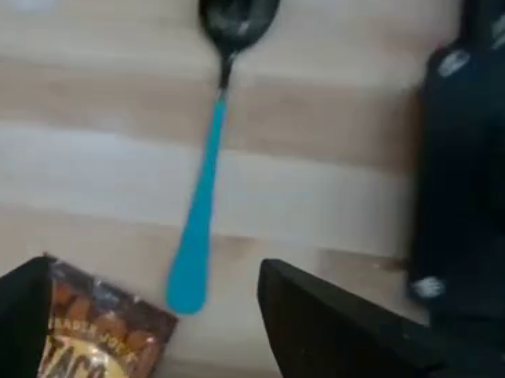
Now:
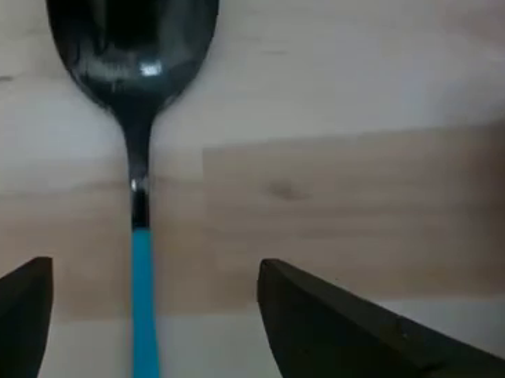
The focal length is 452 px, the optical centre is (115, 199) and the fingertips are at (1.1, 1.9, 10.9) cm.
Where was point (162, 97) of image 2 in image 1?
[244, 41]
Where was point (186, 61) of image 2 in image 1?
[259, 26]
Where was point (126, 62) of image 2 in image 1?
[231, 21]
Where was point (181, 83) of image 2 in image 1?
[254, 37]
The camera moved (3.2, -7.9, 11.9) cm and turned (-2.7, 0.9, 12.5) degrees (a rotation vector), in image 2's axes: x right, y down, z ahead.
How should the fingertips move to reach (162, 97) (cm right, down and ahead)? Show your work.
In image 1: (244, 41)
Lens distortion: small
With the camera's turn undone = (244, 41) rotated by (2.7, -0.9, -12.5) degrees = (199, -7)
Disparity in y = -7 - 97 = -104 px
Pixels from centre = -7 - 199 = -206 px
Depth = (focal length * move down - pixels from centre * move ahead) / disparity = (452 * (-7.9) - (-206) * 11.9) / (-104) = (-3570.8 - (-2451.4)) / (-104) = -1119.4 / (-104) = 10.8 cm
Right of the camera = (x - centre x) * depth / focal length = (162 - 115) * 10.8 / 452 = 1.1 cm
Down from the camera = (y - centre y) * depth / focal length = (97 - 199) * 10.8 / 452 = -2.4 cm
Offset = (right, down, depth) - fingertips = (1.1, -2.4, 10.8) - (1.1, 1.9, 10.9) = (0.0, -4.3, -0.1) cm
Between the fingers? no
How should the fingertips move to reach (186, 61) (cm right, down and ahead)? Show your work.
In image 1: (259, 26)
Lens distortion: small
With the camera's turn undone = (259, 26) rotated by (2.7, -0.9, -12.5) degrees = (210, -25)
Disparity in y = -25 - 61 = -86 px
Pixels from centre = -25 - 199 = -224 px
Depth = (focal length * move down - pixels from centre * move ahead) / disparity = (452 * (-7.9) - (-224) * 11.9) / (-86) = (-3570.8 - (-2665.6)) / (-86) = -905.2 / (-86) = 10.5 cm
Right of the camera = (x - centre x) * depth / focal length = (186 - 115) * 10.5 / 452 = 1.6 cm
Down from the camera = (y - centre y) * depth / focal length = (61 - 199) * 10.5 / 452 = -3.2 cm
Offset = (right, down, depth) - fingertips = (1.6, -3.2, 10.5) - (1.1, 1.9, 10.9) = (0.5, -5.1, -0.4) cm
Between the fingers? no
